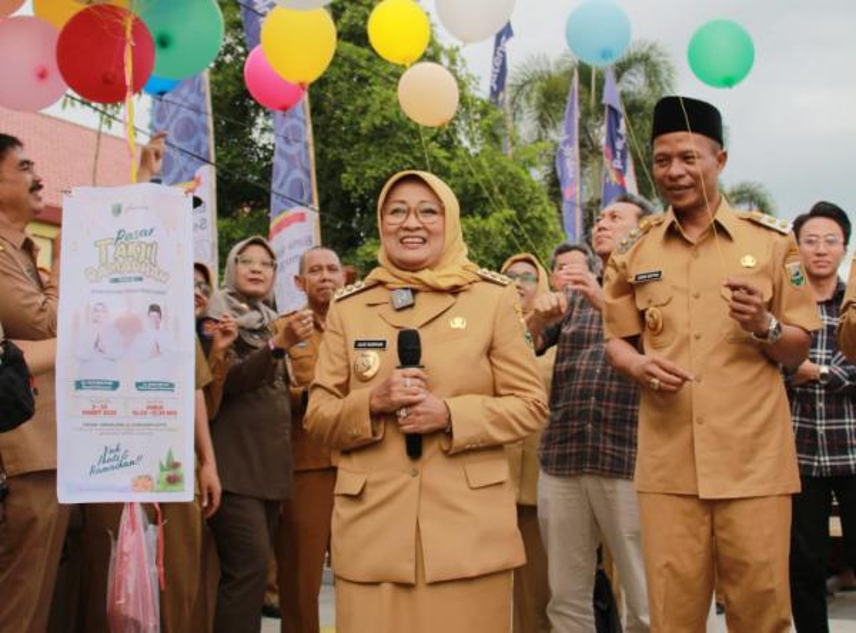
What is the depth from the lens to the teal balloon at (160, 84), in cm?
691.4
